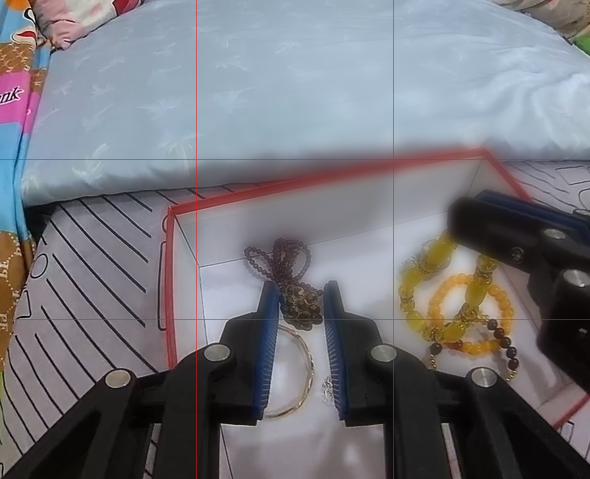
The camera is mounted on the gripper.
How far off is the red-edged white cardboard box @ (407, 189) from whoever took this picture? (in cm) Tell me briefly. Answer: The camera is 22.1 cm from the red-edged white cardboard box @ (407, 189).
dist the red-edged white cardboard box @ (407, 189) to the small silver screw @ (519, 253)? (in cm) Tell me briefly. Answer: My estimate is 14.4 cm.
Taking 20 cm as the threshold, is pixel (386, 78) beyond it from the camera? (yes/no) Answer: yes
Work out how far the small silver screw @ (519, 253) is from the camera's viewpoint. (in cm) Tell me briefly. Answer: Close to 8.2 cm.
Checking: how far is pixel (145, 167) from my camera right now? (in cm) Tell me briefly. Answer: Around 25.0 cm.
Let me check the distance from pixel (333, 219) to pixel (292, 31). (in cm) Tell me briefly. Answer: It comes to 35.6 cm.
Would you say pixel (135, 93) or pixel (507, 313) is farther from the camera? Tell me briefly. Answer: Pixel (135, 93), by depth.
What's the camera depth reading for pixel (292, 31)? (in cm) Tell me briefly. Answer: Maybe 42.2 cm.
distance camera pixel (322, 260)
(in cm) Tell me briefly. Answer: The camera is 23.3 cm from pixel (322, 260).
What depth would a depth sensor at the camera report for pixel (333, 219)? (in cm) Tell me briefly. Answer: Approximately 22.6 cm.
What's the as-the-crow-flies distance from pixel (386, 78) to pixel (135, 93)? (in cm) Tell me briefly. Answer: 29.0 cm or so.
